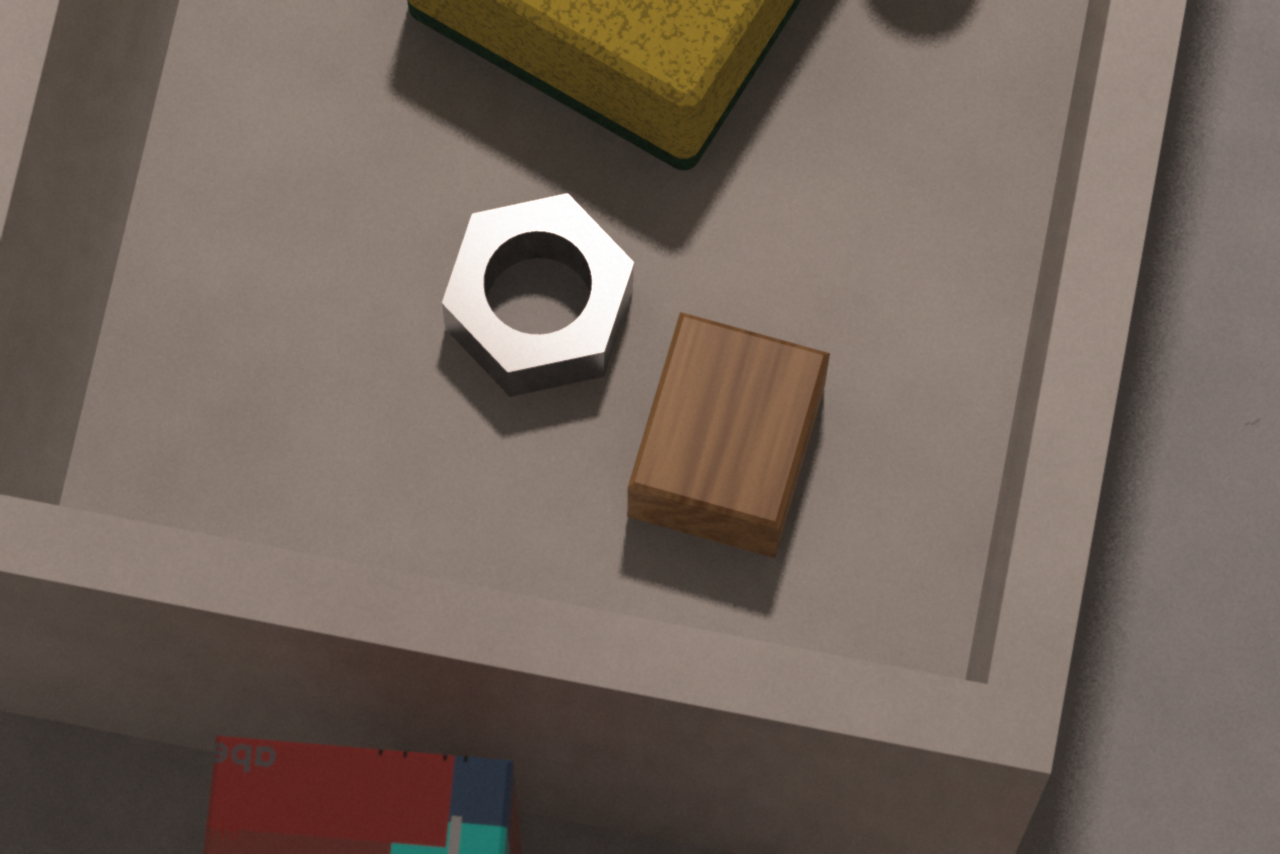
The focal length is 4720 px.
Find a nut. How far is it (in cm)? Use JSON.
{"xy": [519, 242], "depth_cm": 89.8}
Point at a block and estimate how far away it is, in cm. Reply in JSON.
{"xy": [727, 434], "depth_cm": 87.6}
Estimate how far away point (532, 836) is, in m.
0.882
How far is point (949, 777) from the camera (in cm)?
78.1
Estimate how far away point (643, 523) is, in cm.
89.6
